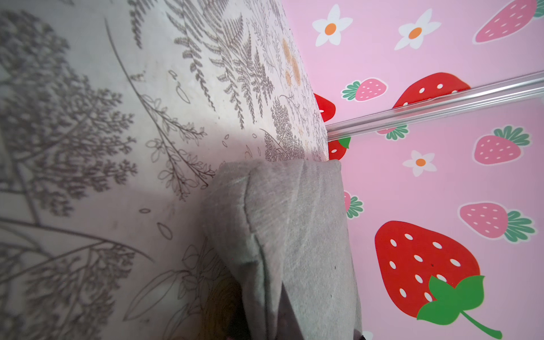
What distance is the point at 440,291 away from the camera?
1.225ft

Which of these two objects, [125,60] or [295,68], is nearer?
[125,60]

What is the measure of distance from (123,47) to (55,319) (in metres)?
0.08

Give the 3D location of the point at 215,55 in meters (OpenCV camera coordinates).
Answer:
(-0.036, -0.067, 0.119)

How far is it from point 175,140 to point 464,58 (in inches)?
21.79

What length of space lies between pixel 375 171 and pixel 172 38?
20.65 inches

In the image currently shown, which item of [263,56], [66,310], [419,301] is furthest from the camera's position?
[419,301]

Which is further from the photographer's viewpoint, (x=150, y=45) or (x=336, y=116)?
(x=336, y=116)

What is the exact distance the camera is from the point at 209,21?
11.9 cm

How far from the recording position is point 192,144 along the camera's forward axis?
9.3 cm

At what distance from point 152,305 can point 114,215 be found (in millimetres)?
34

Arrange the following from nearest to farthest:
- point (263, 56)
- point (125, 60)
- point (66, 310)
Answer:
point (66, 310), point (125, 60), point (263, 56)

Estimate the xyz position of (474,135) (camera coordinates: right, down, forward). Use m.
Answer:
(0.452, -0.071, 0.444)

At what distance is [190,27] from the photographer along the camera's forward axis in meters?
0.10

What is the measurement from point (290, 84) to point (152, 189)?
0.753ft

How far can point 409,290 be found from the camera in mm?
394

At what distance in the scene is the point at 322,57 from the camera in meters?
0.39

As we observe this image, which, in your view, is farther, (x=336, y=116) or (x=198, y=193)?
(x=336, y=116)

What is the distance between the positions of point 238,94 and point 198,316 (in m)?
0.13

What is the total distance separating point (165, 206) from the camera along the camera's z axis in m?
0.08

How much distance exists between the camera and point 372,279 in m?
0.43

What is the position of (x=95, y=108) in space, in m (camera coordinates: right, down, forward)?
(-0.056, -0.018, 0.059)

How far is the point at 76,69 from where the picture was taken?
0.184ft
